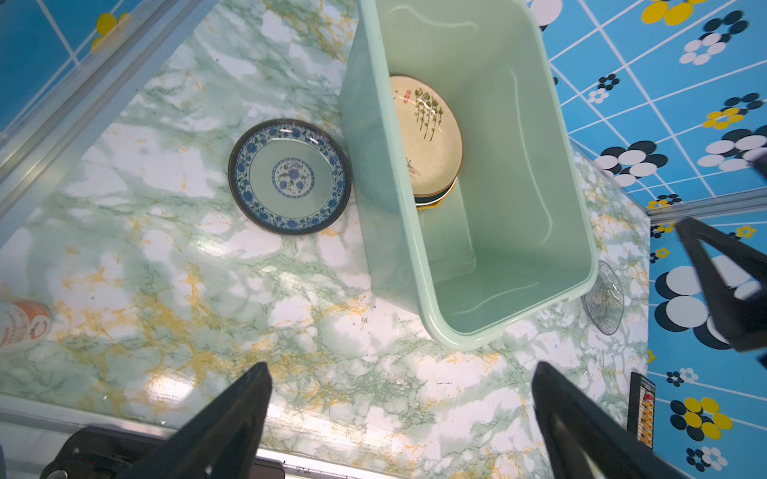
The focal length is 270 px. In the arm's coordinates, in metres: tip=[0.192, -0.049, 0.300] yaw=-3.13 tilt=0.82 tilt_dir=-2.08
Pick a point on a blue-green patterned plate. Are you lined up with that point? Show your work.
Blue-green patterned plate: at (290, 176)
Where the gripper would land if lowered vertically: (291, 312)
Error right in the image ≈ -0.014 m
Error up in the image ≈ 0.170 m
Image right, in the arm's axes = (cos(yaw), sin(yaw)) = (cos(-3.13), sin(-3.13)) = (-1.000, -0.012)
Image up, in the arm's axes = (-sin(yaw), cos(yaw)) = (0.012, -1.000)
Move = error right × image right + error up × image up = -0.014 × (-1.000, -0.012) + 0.170 × (0.012, -1.000) = (0.016, -0.170) m
Goal = tip + move = (0.192, -0.049) + (0.016, -0.170) = (0.208, -0.219) m
Length of the move = √(0.016² + (-0.170)²) = 0.171 m
Lined up (within 0.02 m)? 0.171 ≥ 0.02, so no
